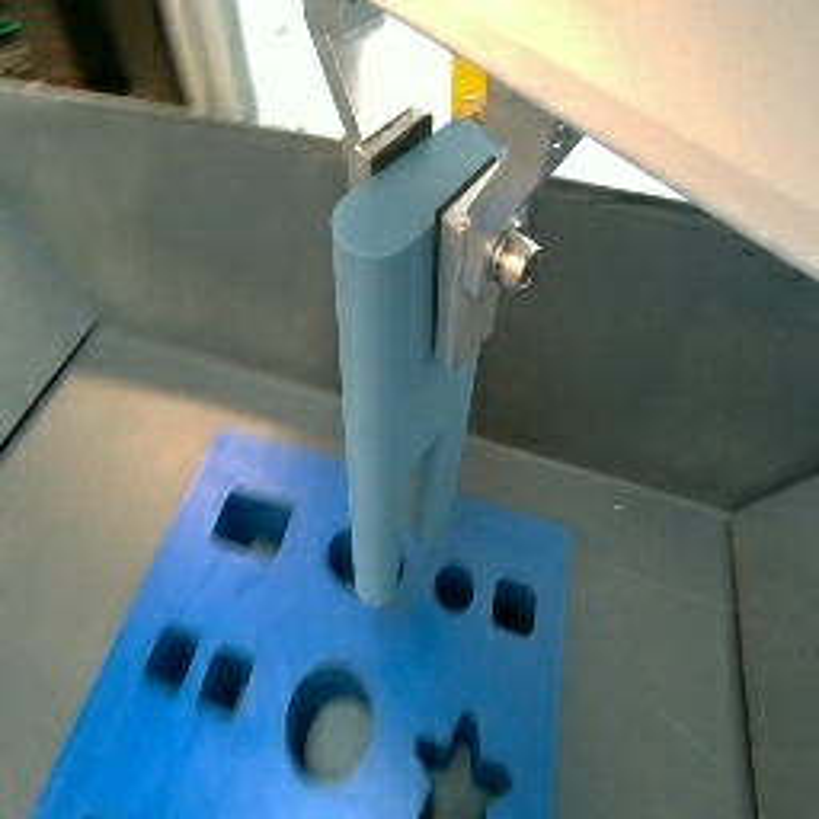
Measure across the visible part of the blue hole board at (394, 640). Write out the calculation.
True span ≈ 23.5 cm
Opposite edges: (124, 624), (562, 651)
Span in the image = √((562 - 124)² + (651 - 624)²) = 439 px
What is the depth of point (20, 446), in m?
0.395
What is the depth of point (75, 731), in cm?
24.6
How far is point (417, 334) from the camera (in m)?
0.137
